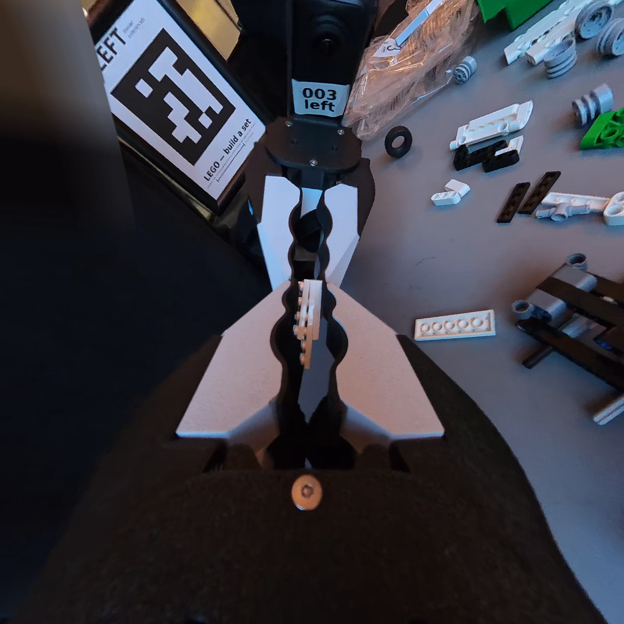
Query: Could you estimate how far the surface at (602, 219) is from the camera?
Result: 5.8 in
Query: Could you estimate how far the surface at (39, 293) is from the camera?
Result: 7.9 in
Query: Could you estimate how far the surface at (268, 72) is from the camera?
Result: 37.2 in
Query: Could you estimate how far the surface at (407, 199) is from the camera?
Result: 10.7 in
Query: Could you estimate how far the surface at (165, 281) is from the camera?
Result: 10.5 in
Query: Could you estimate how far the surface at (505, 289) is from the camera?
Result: 6.5 in
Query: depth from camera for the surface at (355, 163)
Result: 7.6 in
